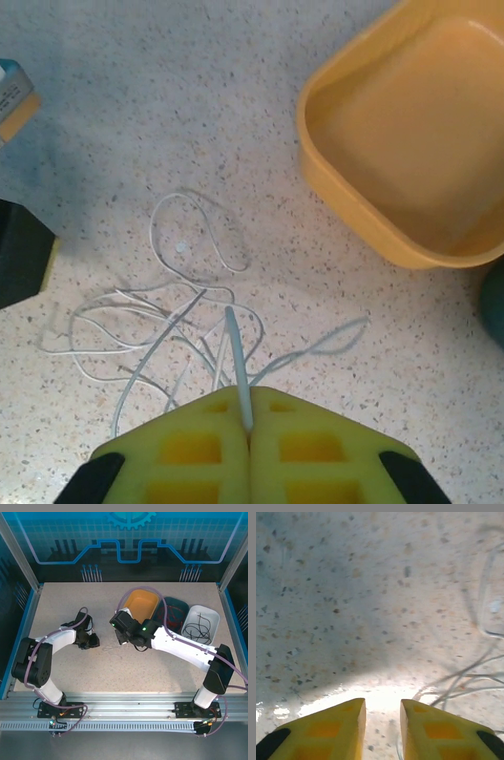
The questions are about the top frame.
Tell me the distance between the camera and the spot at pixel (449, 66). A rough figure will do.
14 in
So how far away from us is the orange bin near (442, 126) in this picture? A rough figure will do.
13 in
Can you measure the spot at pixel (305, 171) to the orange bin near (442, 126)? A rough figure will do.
5 in
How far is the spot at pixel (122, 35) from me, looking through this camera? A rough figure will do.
14 in
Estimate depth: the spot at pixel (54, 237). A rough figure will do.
9 in
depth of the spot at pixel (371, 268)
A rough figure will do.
12 in
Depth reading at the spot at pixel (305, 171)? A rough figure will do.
11 in
